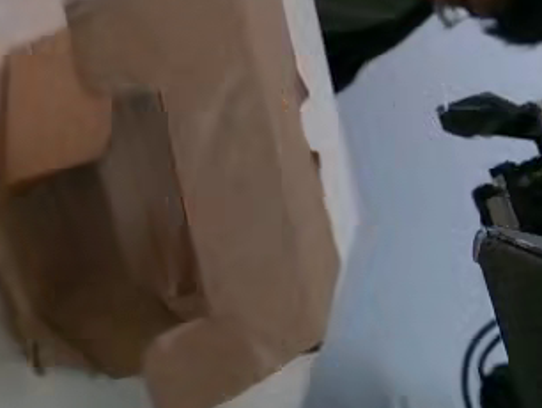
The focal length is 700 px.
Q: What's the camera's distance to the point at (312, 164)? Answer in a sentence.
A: The z-distance from the camera to the point at (312, 164) is 22.8 centimetres.
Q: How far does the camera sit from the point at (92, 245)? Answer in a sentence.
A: The point at (92, 245) is at a depth of 20.0 centimetres.
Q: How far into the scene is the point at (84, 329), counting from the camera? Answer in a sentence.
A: Seen from the camera, the point at (84, 329) lies at a depth of 19.9 centimetres.
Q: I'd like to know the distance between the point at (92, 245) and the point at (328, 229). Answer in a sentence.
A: The distance from the point at (92, 245) to the point at (328, 229) is 7.8 centimetres.
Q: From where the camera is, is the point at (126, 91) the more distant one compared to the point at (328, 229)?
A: no
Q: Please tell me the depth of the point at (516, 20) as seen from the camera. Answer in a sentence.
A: The distance between the lens and the point at (516, 20) is 89.1 centimetres.
